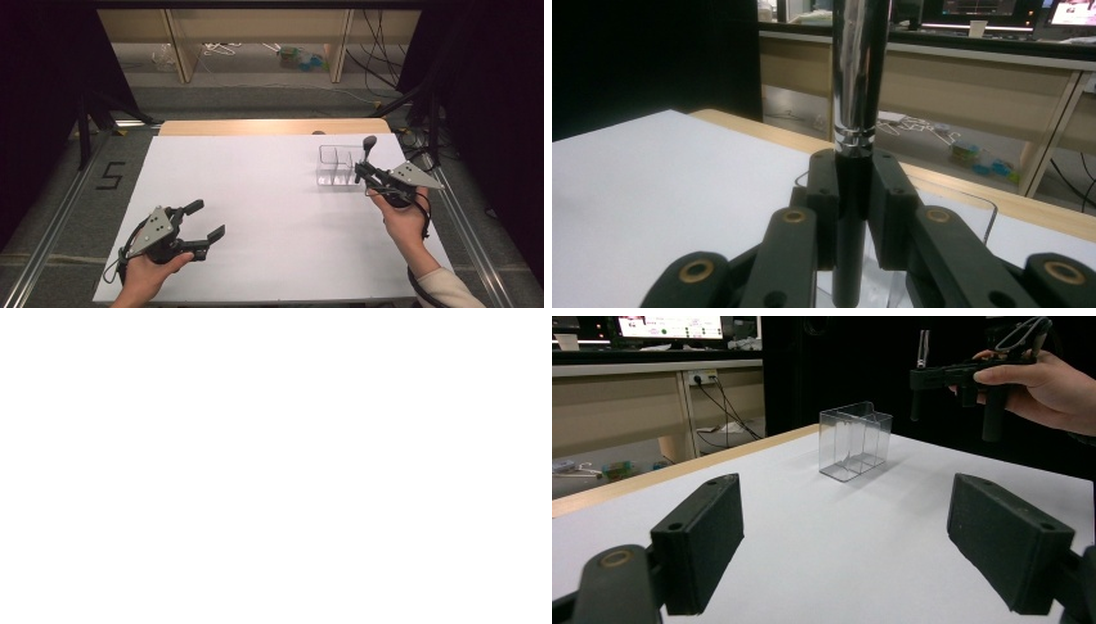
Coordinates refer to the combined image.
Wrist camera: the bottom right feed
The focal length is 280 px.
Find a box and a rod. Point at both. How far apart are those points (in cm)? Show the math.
Box: pixel (855, 442), depth ≈ 42.7 cm
Rod: pixel (923, 348), depth ≈ 36.2 cm
Difference across the image ≈ 14.2 cm
Depth difference = 42.7 - 36.2 = 6.5 cm
Straight-line distance = sqrt(difference across the image^2 + depth difference^2) = sqrt(14.2^2 + 6.5^2) = 15.6 cm
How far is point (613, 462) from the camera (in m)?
1.843
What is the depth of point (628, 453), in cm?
200.0
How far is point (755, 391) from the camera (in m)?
1.812
